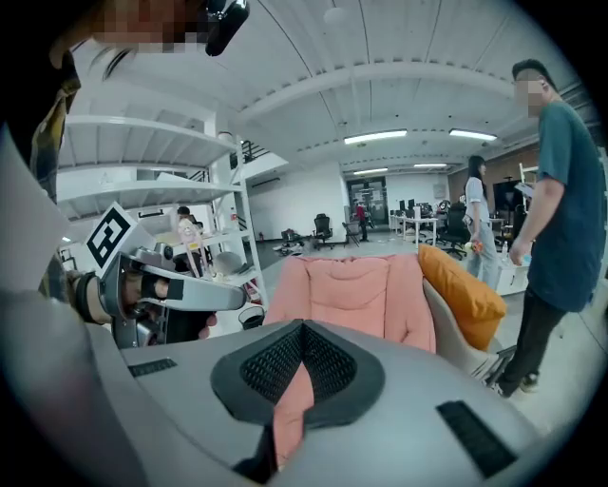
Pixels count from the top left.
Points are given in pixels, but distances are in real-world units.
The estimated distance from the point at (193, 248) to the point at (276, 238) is 4.7m.
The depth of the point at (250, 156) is 4.1m.
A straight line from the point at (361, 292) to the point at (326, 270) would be 0.2m long.
